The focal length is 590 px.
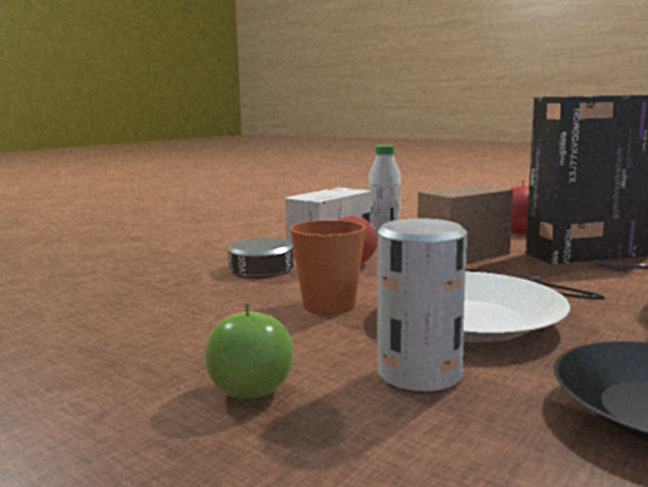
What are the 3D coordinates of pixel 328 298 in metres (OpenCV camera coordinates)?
(0.004, 0.056, 0.606)

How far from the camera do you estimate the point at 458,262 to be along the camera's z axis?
0.428 m

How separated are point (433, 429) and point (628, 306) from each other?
0.337m

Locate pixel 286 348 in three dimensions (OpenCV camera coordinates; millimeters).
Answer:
(-28, 76, 432)

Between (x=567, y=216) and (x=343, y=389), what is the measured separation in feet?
1.522

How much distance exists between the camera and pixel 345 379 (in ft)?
1.549

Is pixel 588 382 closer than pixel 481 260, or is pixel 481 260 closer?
pixel 588 382

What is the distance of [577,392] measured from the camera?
41.2 cm

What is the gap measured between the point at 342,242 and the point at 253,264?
7.36 inches

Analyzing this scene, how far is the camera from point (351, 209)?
0.884 meters

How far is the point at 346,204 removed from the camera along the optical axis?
87.4 centimetres

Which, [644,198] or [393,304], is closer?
[393,304]

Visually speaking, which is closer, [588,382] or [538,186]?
[588,382]

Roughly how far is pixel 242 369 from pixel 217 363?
0.065ft

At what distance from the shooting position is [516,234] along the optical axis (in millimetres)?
962

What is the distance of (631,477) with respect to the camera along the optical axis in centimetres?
34.5

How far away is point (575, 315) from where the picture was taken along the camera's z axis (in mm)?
602

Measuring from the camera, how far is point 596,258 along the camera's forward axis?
0.798 metres

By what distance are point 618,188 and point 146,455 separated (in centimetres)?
67.6

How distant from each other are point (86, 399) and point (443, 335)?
271 millimetres

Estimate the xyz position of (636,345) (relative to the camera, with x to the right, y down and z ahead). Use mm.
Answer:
(248, 81, 474)
